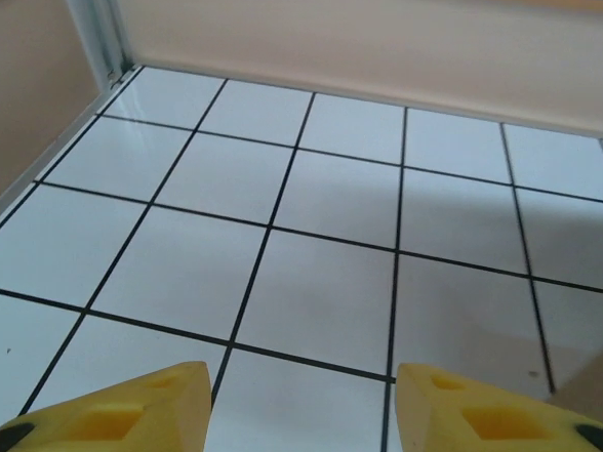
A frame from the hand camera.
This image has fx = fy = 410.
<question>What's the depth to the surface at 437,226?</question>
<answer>32.8 cm</answer>
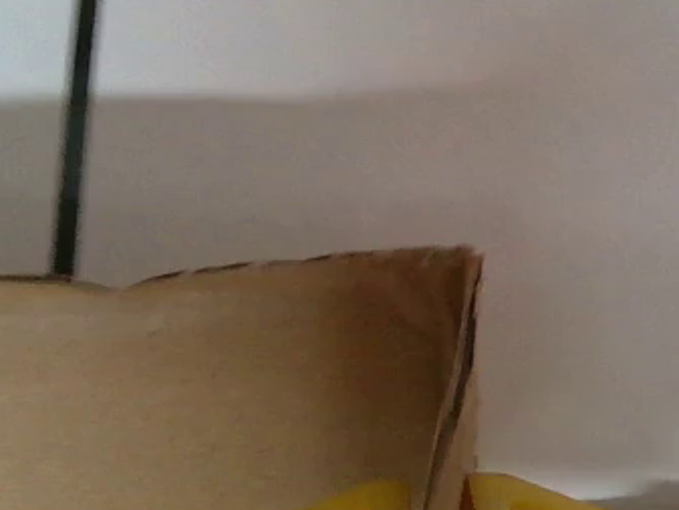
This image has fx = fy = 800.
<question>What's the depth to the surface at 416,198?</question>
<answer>12.0 cm</answer>
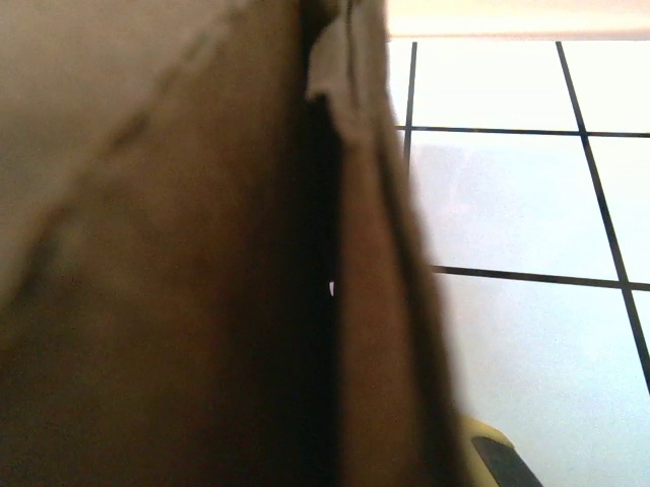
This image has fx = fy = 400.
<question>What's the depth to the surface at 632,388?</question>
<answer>15.3 cm</answer>
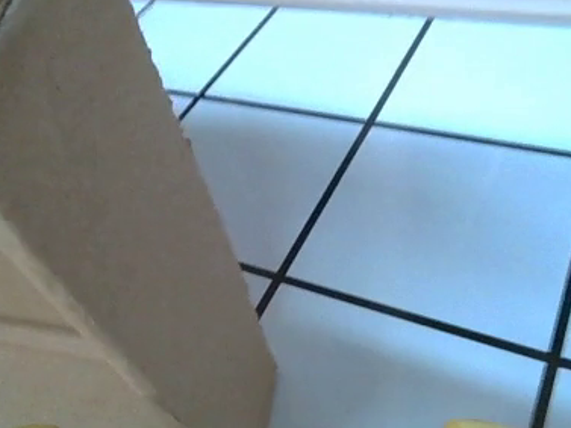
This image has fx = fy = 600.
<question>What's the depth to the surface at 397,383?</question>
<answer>19.8 cm</answer>
